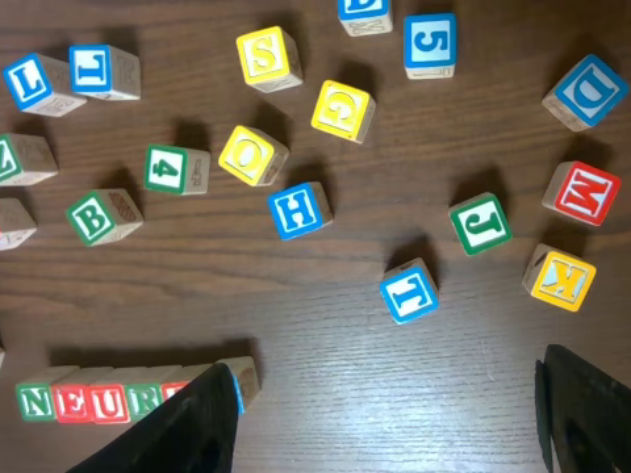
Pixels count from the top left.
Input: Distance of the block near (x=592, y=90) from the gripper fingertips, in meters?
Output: 0.224 meters from the fingertips.
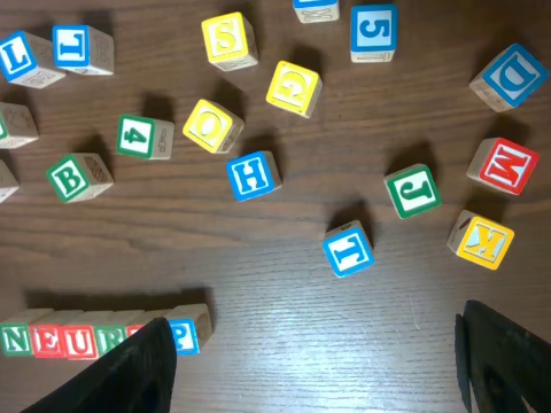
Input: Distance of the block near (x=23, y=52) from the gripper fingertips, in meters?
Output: 0.325 meters from the fingertips.
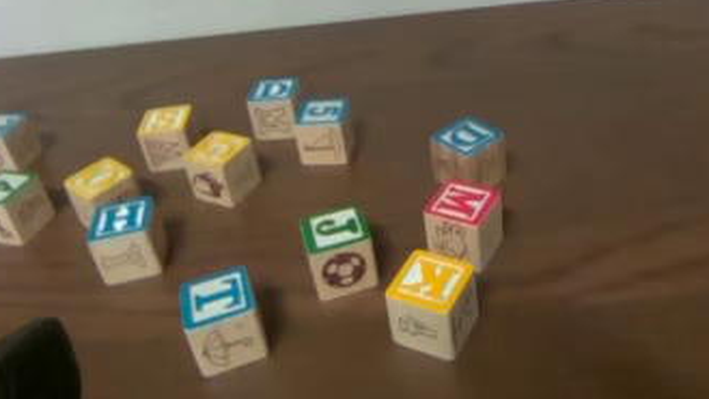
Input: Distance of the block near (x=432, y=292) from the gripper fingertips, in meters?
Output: 0.203 meters from the fingertips.
